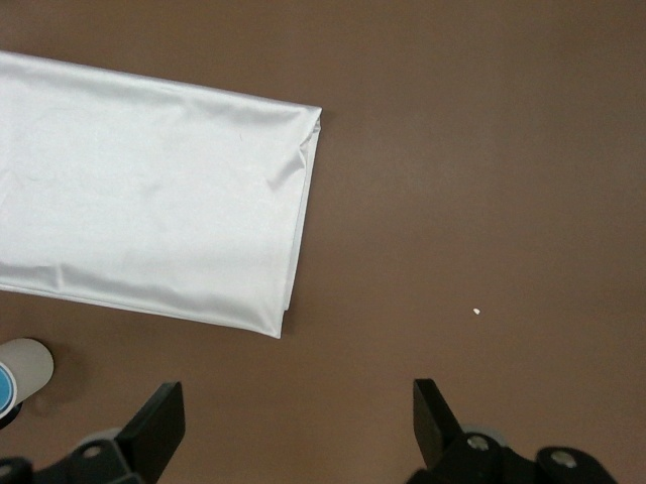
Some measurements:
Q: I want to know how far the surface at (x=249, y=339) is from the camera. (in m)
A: 0.607
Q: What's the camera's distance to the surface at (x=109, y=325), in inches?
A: 23.7
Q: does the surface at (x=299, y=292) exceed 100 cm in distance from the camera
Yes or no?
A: No.
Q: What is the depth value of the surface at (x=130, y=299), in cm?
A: 59.0
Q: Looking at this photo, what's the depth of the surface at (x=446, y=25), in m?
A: 0.570
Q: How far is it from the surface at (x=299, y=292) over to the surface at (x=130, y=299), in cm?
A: 25.6
